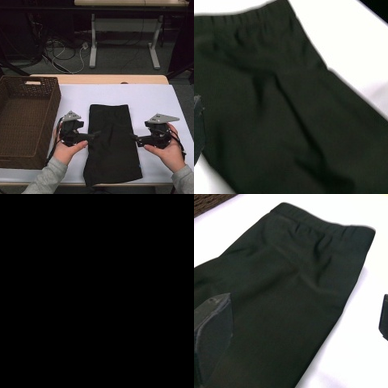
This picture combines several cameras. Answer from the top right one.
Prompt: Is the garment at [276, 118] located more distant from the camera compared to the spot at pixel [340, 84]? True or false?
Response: false

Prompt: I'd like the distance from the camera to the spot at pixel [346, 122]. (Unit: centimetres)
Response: 25.4

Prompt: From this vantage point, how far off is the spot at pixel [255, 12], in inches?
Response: 10.8

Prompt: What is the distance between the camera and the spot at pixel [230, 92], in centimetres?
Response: 21.2

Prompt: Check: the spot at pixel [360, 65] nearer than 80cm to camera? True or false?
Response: true

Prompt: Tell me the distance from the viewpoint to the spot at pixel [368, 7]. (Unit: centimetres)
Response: 50.0

